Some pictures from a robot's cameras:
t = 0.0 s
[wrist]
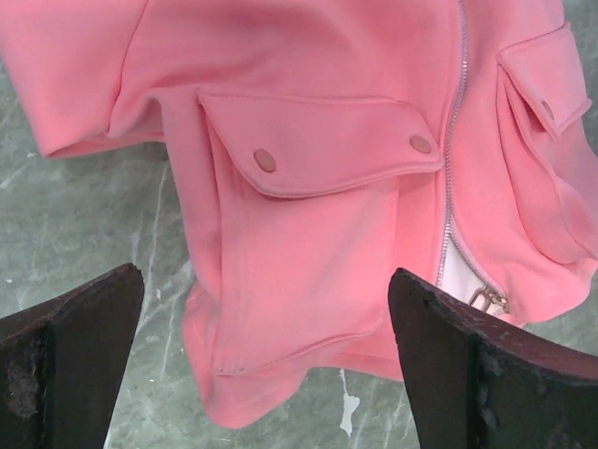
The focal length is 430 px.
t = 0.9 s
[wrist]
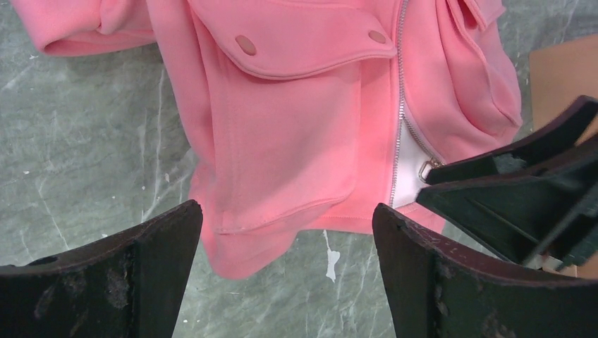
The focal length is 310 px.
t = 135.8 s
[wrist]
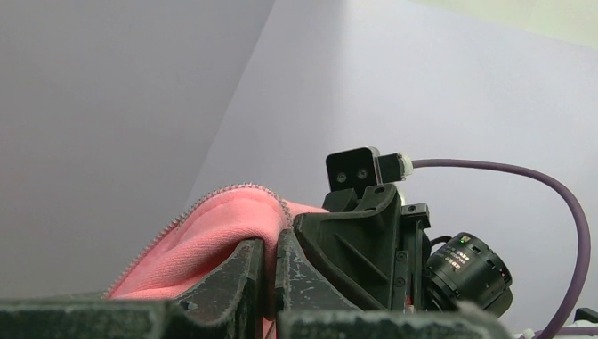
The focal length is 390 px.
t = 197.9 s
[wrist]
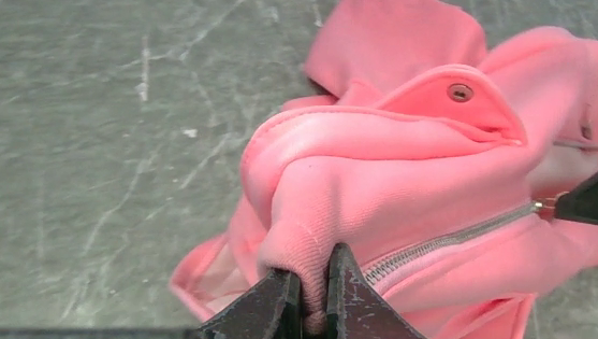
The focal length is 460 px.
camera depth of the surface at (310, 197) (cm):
14.1
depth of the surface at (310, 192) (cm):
14.3
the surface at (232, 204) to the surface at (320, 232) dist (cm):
33.8
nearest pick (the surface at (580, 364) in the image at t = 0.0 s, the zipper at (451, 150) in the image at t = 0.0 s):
surface at (580, 364) in the image at t = 0.0 s
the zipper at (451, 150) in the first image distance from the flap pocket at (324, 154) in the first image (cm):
10.5
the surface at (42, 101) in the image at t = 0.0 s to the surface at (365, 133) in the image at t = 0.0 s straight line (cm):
20.0
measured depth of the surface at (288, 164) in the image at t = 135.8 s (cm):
87.3
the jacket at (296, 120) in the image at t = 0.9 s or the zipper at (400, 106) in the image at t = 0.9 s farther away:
zipper
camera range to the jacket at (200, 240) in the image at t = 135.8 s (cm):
13.6
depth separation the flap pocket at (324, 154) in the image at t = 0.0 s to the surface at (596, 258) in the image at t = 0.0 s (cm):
4.8
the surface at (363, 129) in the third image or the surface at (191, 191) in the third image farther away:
surface at (191, 191) in the third image
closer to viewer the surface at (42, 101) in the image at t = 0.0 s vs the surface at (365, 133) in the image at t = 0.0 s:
surface at (42, 101) in the image at t = 0.0 s
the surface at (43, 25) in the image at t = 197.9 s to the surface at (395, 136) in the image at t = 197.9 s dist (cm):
52.7
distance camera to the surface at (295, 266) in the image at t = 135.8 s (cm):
9.9
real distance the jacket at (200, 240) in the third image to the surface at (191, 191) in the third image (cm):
87.4
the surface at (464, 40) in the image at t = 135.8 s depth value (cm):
77.1
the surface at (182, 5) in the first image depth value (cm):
26.5
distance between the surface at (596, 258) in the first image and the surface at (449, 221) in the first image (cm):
11.1
